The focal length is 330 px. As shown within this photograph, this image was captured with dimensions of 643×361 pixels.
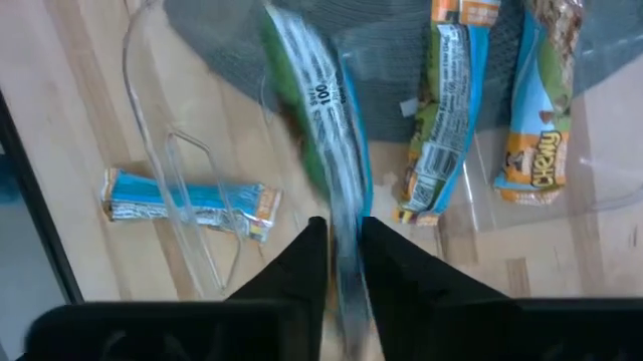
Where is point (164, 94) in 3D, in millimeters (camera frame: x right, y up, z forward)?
(-115, 61, 240)

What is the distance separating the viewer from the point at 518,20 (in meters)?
0.187

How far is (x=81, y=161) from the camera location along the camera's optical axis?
0.266 m

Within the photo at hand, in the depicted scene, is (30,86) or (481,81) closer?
(481,81)

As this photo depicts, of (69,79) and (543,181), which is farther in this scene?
(69,79)

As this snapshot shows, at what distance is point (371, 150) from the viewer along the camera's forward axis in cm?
22.2

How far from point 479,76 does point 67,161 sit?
0.313 m

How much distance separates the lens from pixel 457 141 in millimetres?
192

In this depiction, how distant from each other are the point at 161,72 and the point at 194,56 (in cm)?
2.9

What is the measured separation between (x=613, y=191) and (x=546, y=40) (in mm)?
110

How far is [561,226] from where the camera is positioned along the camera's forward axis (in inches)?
8.28

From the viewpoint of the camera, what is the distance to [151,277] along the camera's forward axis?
0.912 ft

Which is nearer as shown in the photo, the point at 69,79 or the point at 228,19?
the point at 228,19

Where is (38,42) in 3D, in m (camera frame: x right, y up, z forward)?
(-0.217, 0.104, 0.250)

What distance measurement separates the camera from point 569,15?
0.154 m

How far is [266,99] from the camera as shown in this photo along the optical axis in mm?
227

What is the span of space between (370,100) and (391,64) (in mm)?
26
